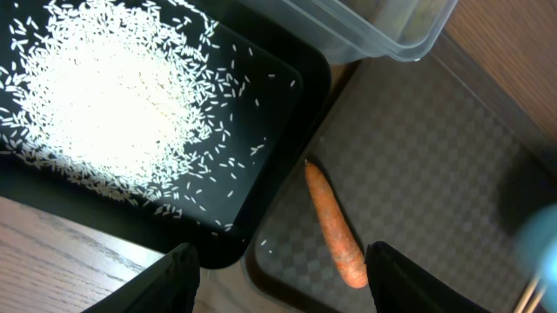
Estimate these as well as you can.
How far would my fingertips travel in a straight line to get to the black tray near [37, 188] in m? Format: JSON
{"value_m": 0.211}
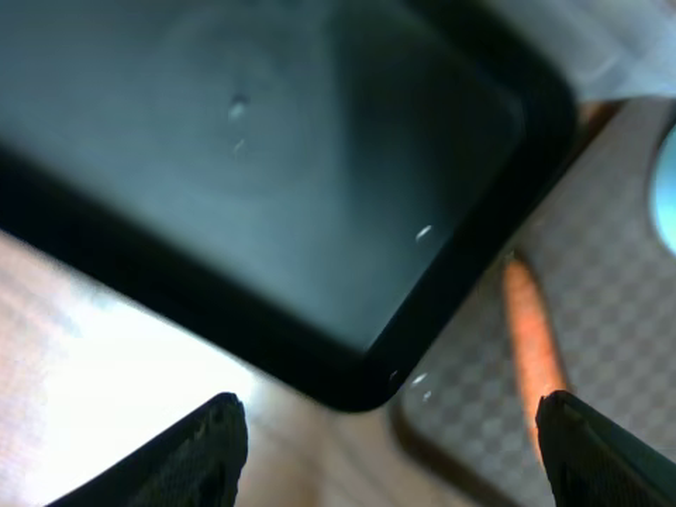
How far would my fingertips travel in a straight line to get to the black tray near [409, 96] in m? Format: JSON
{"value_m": 0.173}
